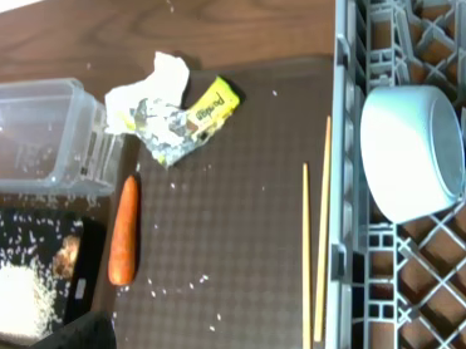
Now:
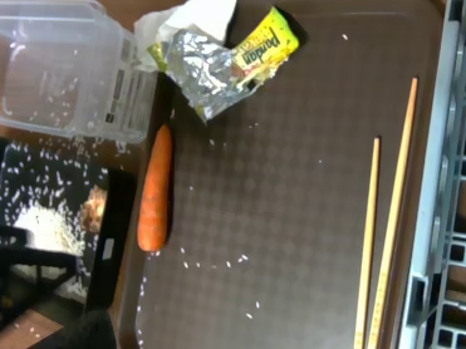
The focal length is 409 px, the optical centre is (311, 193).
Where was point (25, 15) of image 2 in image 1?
[7, 98]
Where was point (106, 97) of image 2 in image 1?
[81, 154]
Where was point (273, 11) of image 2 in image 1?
[218, 80]
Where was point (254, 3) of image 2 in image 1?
[202, 74]
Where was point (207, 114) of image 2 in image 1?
[168, 162]
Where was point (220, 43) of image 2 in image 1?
[177, 106]
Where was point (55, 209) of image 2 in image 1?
[27, 265]
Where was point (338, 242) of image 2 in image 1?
[283, 251]
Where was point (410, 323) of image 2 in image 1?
[332, 279]
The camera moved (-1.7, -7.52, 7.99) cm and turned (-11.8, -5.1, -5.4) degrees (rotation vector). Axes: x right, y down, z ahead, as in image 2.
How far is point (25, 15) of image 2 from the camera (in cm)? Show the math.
In image 1: (7, 98)
Lens distortion: small
Without the rotation = (7, 98) rotated by (11.8, 5.1, 5.4) degrees = (54, -16)
Parallax in y = -16 - 15 = -31 px
Pixels from centre = -16 - 193 = -209 px
Depth = (focal length × move down - pixels from centre × move ahead) / parallax = (409 × (-7.52) - (-209) × 7.99) / (-31) = (-3075.68 - (-1669.91)) / (-31) = -1405.77 / (-31) = 45.3 cm
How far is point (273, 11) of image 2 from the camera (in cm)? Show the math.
In image 1: (218, 80)
Lens distortion: small
Without the rotation = (218, 80) rotated by (11.8, 5.1, 5.4) degrees = (265, -22)
Parallax in y = -22 - 11 = -33 px
Pixels from centre = -22 - 193 = -215 px
Depth = (focal length × move down - pixels from centre × move ahead) / parallax = (409 × (-7.52) - (-215) × 7.99) / (-33) = (-3075.68 - (-1717.85)) / (-33) = -1357.83 / (-33) = 41.1 cm
